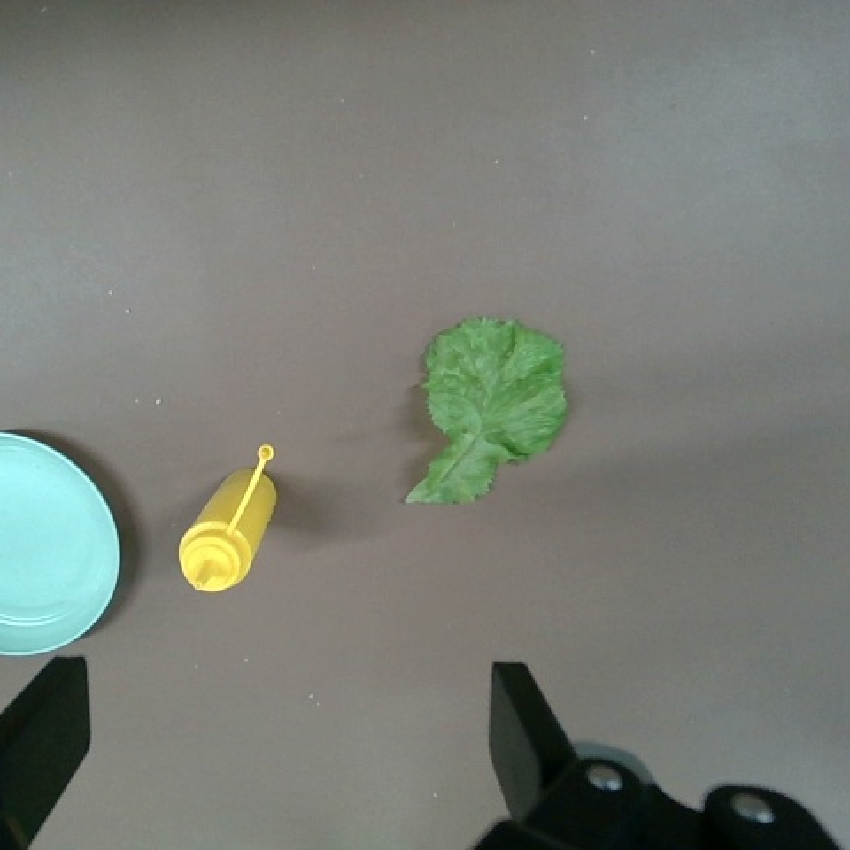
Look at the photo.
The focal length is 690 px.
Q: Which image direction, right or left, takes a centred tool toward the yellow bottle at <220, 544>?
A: left
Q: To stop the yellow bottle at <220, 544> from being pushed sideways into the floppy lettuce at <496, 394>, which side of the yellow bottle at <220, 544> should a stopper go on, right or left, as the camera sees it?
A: right
